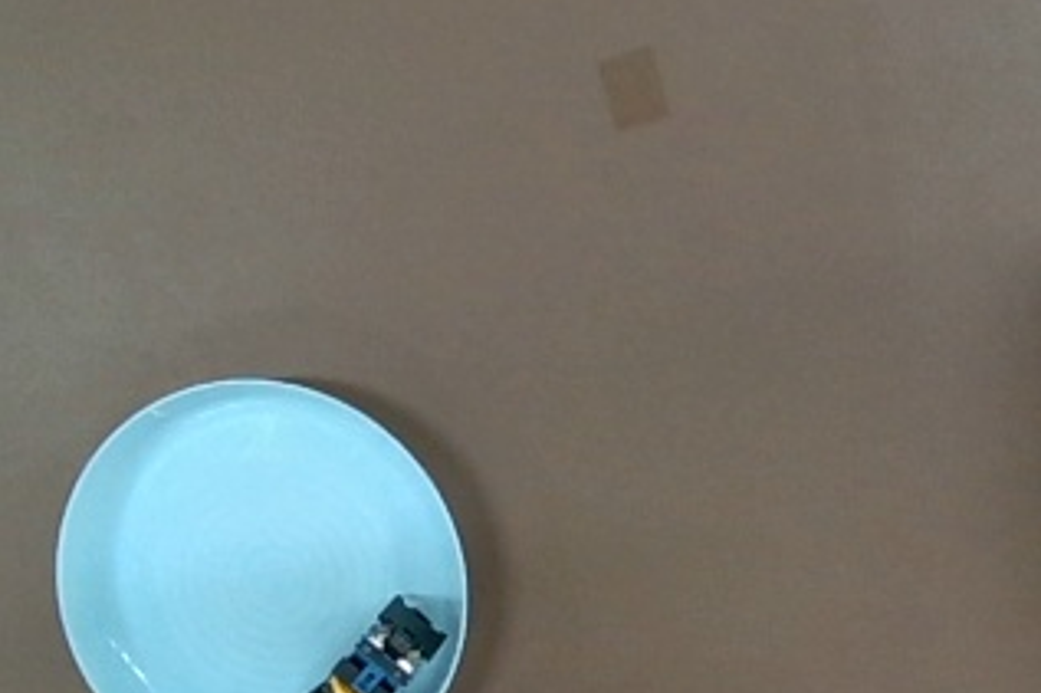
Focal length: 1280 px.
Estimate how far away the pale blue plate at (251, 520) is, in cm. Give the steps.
Actual span: about 18.5 cm
Edges: (57, 586), (467, 586)
Apparent span = 467 - 57 = 410 px
Depth = focal length * actual span / apparent span = 1280 * 18.5 / 410 = 57.8 cm
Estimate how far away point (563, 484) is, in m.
0.556
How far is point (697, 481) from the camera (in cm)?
55.2
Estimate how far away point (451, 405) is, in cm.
55.5
